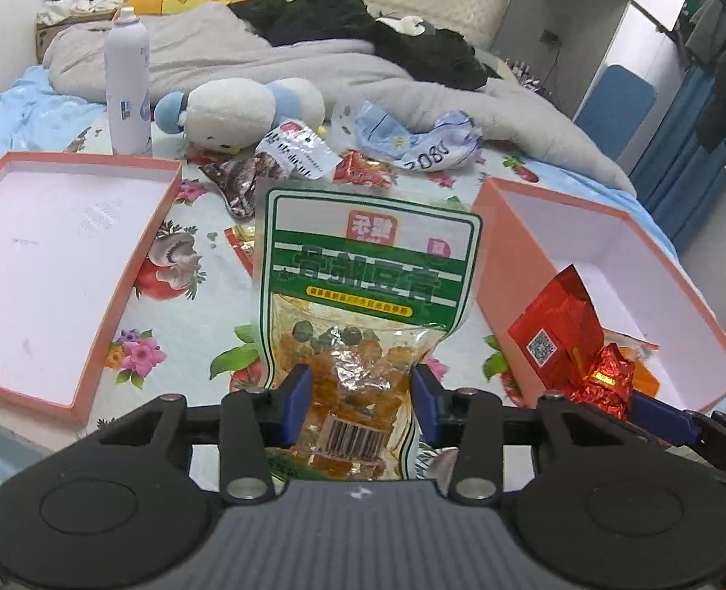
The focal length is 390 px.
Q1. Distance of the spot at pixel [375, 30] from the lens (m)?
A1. About 0.816 metres.

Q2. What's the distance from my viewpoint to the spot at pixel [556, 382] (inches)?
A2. About 7.1 inches.

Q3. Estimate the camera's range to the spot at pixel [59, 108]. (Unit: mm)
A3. About 520 millimetres.

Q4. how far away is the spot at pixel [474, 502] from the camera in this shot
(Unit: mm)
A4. About 58 millimetres.

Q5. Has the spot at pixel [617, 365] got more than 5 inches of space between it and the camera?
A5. Yes.

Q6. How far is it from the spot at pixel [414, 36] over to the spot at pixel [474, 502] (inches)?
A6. About 49.5 inches.

